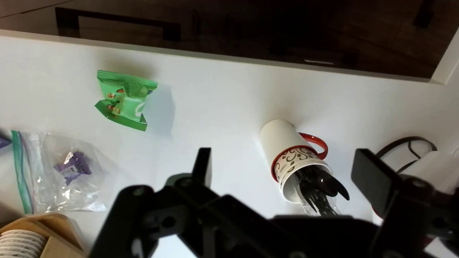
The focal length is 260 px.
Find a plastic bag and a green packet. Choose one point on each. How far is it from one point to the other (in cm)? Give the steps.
Plastic bag: at (59, 174), depth ≈ 49.1 cm
Green packet: at (126, 89), depth ≈ 41.1 cm
Difference across the image ≈ 21.4 cm
Depth difference = 49.1 − 41.1 = 8.0 cm
Total distance = √(difference across the image² + depth difference²) = √(21.4² + 8.0²) = 22.8 cm
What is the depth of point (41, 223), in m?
0.53
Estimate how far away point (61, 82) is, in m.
0.42
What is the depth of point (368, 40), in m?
0.78
